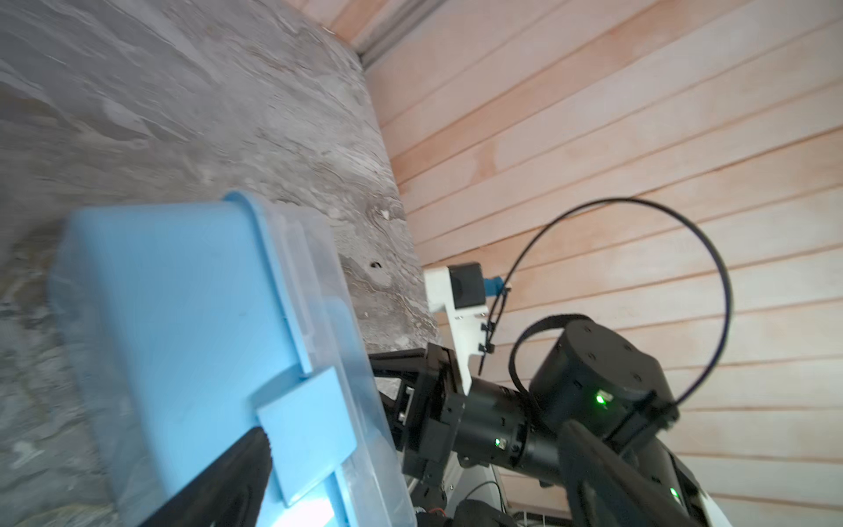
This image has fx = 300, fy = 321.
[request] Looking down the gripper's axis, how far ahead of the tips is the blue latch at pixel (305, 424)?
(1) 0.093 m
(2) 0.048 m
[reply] 2
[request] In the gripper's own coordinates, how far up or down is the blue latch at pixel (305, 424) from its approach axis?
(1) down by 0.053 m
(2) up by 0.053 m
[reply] 1
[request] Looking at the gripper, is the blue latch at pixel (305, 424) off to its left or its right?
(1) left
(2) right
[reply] 1
